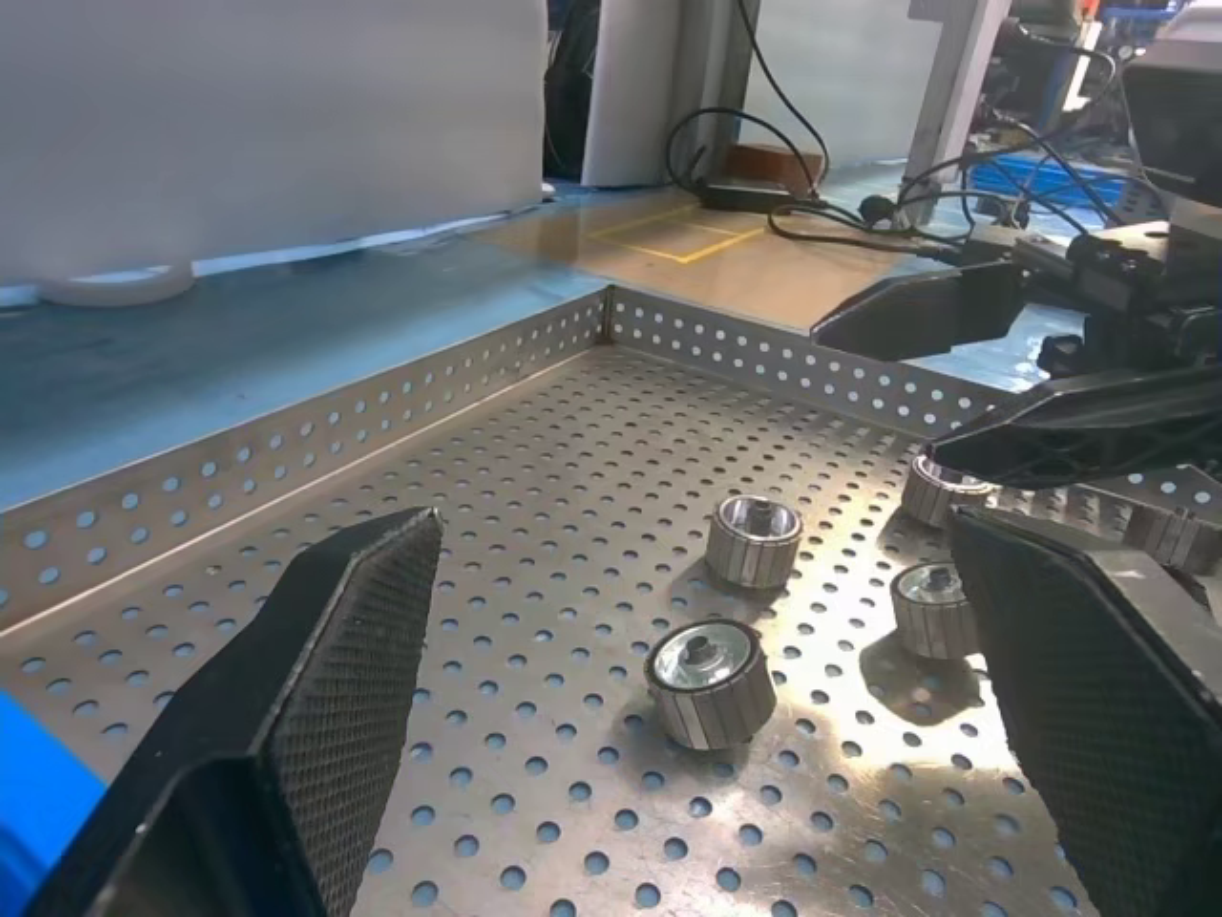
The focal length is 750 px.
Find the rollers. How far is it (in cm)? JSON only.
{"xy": [713, 682], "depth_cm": 20.9}
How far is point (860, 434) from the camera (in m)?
0.418
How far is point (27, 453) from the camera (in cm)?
32.5
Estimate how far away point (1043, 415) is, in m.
0.176
